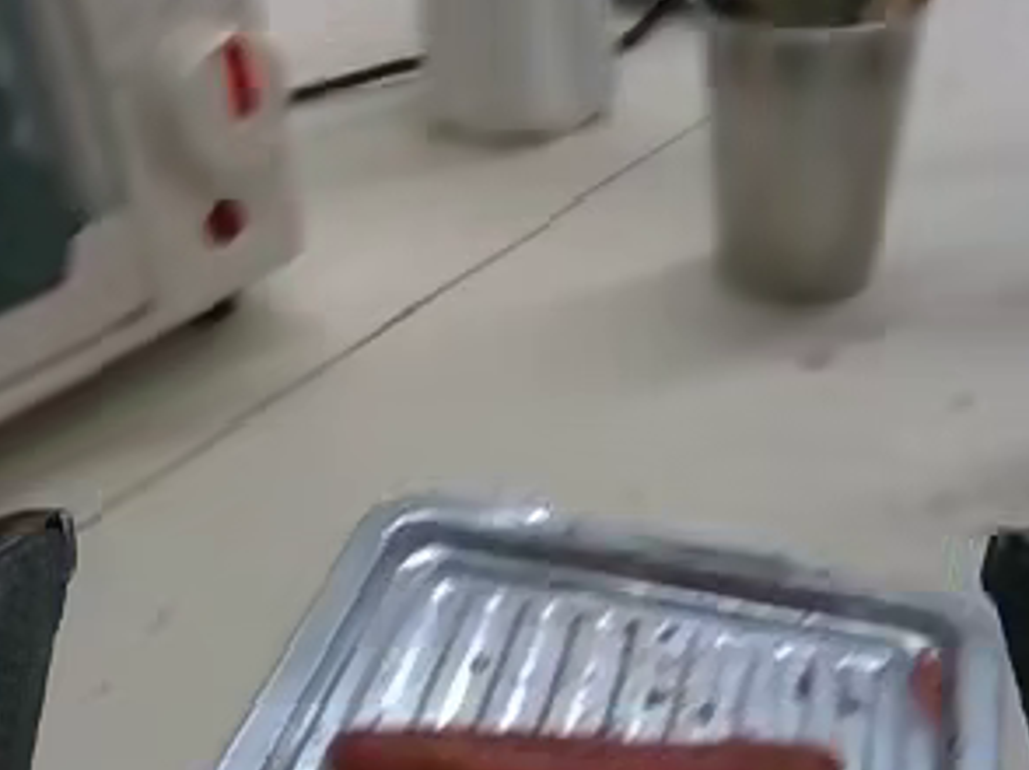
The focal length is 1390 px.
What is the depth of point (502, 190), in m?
0.495
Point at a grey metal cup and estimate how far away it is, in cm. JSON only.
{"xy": [806, 78], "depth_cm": 37.7}
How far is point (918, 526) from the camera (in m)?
0.320
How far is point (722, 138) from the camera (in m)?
0.402
